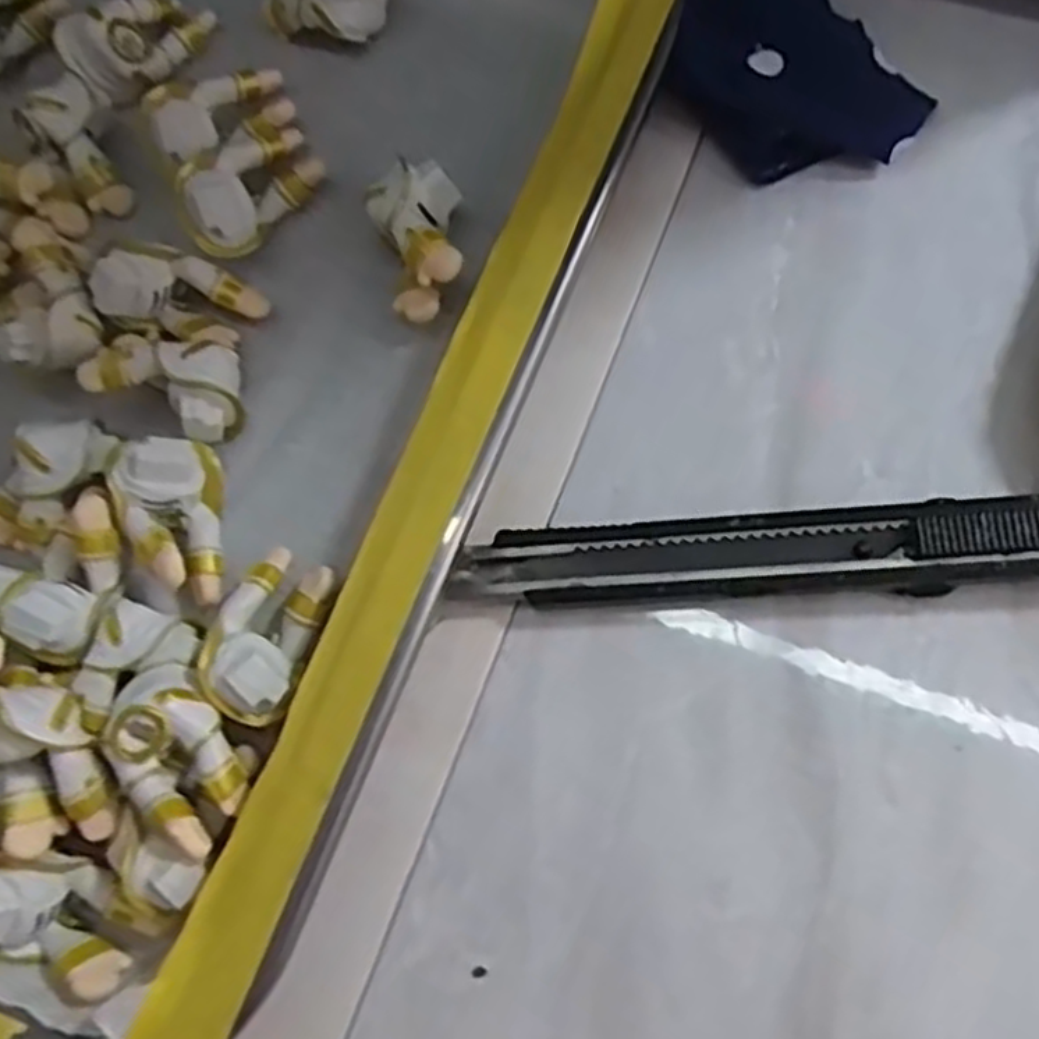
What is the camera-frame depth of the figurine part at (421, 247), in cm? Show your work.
Edge pixels: (399, 159), (438, 311)
Real size parallel to the image plane ≈ 3.2 cm
Size in pixels = √((438 − 399)² + (311 − 159)²) = 157 px
Focal length ≈ 960 px
Depth = focal length × real size / size in pixels = 960 × 3.2 / 157 = 19.6 cm
